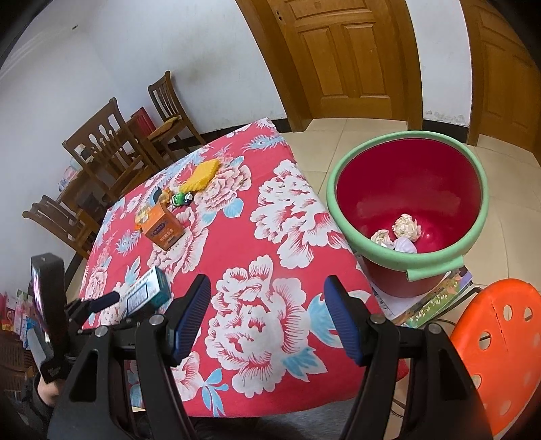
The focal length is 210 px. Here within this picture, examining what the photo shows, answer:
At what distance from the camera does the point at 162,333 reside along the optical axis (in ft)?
0.218

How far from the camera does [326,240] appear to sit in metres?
0.206

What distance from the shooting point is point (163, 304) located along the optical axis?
22.5 centimetres

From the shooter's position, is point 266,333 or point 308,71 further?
point 308,71

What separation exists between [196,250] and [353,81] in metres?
1.527

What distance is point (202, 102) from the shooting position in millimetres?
1610

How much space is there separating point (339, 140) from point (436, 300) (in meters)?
1.184

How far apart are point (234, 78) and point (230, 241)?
1567mm

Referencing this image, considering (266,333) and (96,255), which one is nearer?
(266,333)

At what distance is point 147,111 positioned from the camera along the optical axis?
189.2 centimetres

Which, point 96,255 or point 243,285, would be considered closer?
point 243,285

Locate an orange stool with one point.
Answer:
(500, 345)

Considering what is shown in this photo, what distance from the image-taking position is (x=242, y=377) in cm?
14.6

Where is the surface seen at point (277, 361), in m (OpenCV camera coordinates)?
(0.007, 0.116, 0.148)

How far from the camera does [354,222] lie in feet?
1.225

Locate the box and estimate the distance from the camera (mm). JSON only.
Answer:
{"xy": [147, 287], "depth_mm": 226}

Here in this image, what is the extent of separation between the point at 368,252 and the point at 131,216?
19.80 inches

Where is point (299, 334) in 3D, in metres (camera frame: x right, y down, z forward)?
(0.026, 0.093, 0.158)

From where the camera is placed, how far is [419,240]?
15.36 inches
